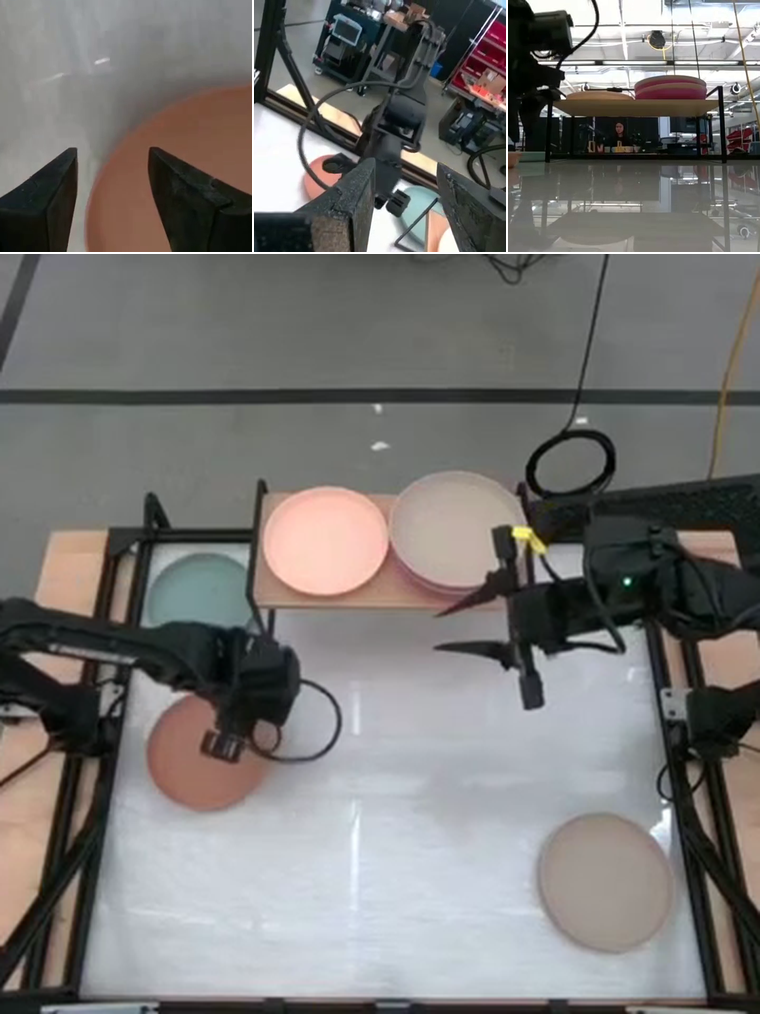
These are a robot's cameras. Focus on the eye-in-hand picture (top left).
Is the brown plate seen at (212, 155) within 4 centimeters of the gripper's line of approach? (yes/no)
no
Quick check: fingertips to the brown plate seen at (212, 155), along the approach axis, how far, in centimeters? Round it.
That'd be 3 centimeters.
